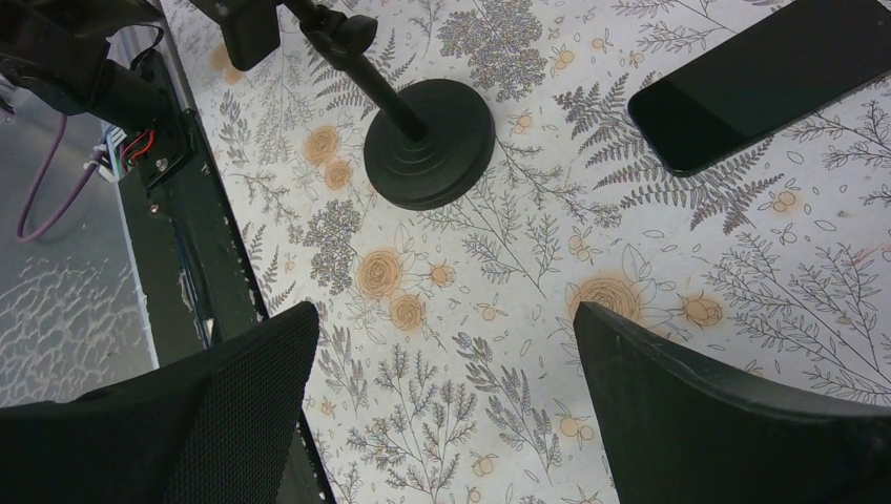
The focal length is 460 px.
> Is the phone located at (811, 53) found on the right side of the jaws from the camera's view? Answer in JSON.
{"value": true}
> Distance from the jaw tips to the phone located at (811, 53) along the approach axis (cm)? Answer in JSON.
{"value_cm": 19.3}
